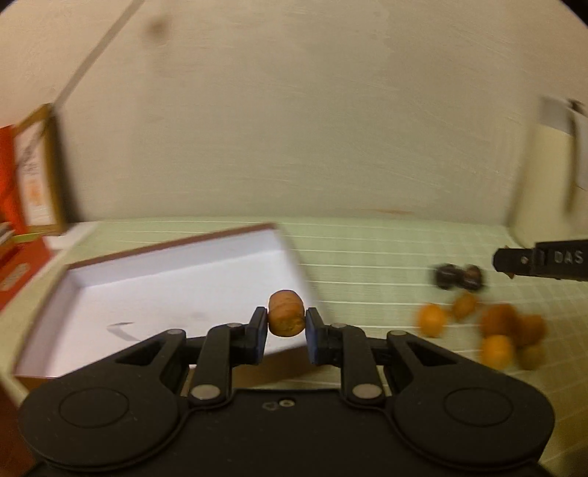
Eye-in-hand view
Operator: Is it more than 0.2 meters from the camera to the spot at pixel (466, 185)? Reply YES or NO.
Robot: YES
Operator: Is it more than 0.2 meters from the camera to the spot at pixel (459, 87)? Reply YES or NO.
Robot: YES
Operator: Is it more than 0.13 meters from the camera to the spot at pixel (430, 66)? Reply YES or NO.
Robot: YES
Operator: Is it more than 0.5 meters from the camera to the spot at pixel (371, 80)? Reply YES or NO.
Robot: NO
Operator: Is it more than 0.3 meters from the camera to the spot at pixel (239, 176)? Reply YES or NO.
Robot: YES
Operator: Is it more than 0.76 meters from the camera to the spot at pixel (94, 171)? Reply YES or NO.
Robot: NO
